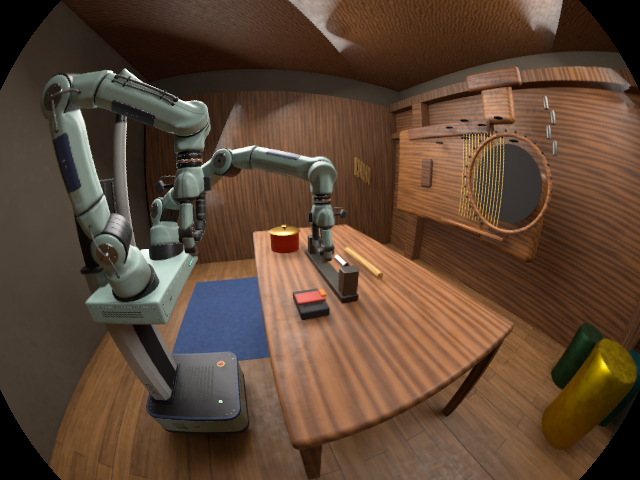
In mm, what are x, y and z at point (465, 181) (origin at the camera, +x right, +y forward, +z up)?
(1332, 1583, 535)

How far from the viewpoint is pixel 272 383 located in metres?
1.162

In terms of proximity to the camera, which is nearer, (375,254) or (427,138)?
(375,254)

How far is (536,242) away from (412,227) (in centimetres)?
205.9

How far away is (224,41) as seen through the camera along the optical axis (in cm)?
153.6

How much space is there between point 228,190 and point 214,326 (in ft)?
6.214

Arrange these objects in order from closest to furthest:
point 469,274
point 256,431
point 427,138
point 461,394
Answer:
1. point 461,394
2. point 256,431
3. point 427,138
4. point 469,274

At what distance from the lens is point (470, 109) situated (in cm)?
182.5

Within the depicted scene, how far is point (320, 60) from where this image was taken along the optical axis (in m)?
2.277

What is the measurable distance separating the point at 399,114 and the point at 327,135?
1.435 meters

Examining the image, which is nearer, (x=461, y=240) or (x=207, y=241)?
(x=461, y=240)

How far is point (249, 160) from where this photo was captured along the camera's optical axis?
2.126ft

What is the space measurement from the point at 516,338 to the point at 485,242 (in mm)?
1028

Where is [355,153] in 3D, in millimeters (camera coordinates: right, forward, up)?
(572, 3207, 1393)

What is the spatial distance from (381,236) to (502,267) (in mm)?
2289

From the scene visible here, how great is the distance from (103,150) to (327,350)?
276.0 centimetres

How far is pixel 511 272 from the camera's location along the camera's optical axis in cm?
165.5

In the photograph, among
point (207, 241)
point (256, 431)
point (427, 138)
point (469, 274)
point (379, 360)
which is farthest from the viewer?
point (207, 241)

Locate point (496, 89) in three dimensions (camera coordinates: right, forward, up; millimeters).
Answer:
(1510, 1037, 1288)

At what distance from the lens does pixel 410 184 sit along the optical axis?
2435 millimetres

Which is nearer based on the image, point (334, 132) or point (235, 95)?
point (235, 95)

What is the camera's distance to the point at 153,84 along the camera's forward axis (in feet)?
6.307

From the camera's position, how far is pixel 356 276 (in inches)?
29.51
